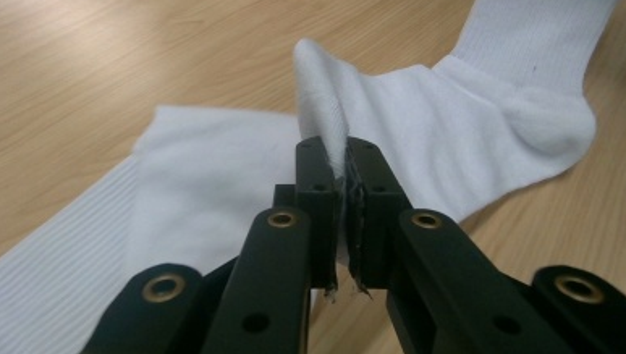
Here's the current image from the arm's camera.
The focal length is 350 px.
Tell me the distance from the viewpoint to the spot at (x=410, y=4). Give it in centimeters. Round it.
Looks like 26cm.

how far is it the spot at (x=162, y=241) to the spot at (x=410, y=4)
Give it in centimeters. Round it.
Straight line: 23cm.

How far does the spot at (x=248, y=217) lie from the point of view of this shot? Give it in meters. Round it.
It's about 0.16m away.

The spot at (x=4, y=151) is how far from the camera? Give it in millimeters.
Maybe 182mm.

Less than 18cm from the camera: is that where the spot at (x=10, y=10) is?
No

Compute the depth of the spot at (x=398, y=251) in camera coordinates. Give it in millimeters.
The depth is 77mm.

